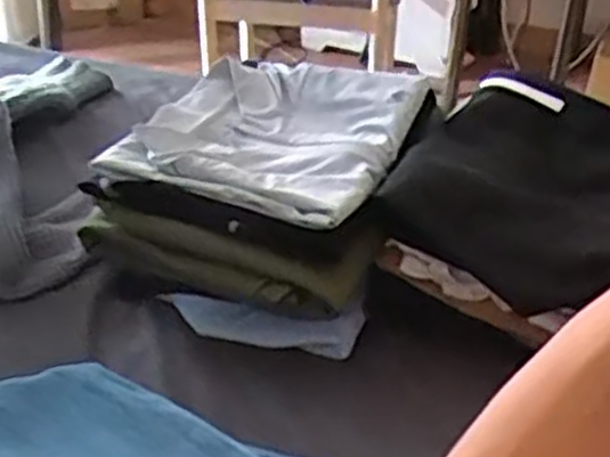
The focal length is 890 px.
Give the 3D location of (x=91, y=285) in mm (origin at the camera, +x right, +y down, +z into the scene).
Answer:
(-207, 55, 866)

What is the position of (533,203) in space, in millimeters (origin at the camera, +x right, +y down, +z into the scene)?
(201, -22, 779)

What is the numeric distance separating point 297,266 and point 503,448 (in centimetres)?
33.2

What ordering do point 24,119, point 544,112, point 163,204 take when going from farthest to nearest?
point 24,119, point 544,112, point 163,204

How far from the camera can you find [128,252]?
0.80 metres

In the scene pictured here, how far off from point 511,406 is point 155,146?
472mm

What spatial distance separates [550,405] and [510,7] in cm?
172.5

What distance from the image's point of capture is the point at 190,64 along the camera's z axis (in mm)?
2515

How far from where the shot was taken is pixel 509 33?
205.7cm

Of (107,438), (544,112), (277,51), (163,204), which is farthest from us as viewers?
(277,51)

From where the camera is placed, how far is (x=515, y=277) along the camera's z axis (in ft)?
2.44

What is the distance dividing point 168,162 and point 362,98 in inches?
8.19

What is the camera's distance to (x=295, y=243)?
0.73 m

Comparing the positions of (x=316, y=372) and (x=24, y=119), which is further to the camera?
(x=24, y=119)

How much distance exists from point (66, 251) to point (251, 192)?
0.819 ft

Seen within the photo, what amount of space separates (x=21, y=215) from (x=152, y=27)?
5.595 ft

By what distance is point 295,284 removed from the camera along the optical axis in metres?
0.74

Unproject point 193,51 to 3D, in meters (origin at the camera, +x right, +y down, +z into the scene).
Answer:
(-0.318, -0.502, 2.543)

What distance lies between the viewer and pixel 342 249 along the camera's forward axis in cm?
73.3

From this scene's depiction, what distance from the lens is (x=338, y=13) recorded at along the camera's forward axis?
1.54 meters

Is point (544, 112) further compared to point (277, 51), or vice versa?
point (277, 51)

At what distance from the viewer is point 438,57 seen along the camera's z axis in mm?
2231

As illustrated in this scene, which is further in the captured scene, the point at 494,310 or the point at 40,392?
the point at 494,310
